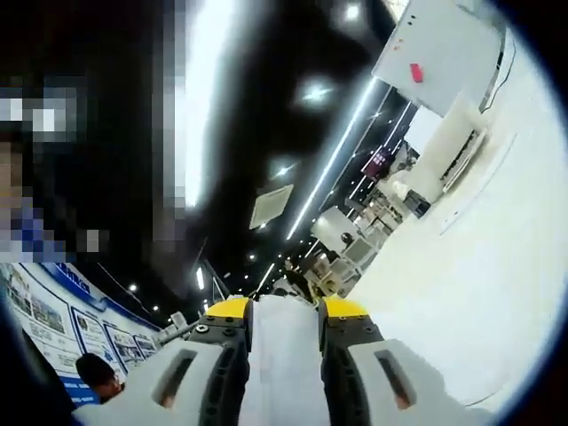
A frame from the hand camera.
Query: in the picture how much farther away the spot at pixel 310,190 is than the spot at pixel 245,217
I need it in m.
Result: Around 0.85 m
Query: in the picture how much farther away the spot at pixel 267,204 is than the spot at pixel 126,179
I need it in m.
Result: Around 1.91 m
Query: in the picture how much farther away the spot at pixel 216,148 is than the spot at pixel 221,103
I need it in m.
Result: Around 0.39 m
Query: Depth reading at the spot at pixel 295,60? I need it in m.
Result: Around 1.88 m
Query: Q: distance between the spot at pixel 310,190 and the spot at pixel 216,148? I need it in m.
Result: Around 2.61 m
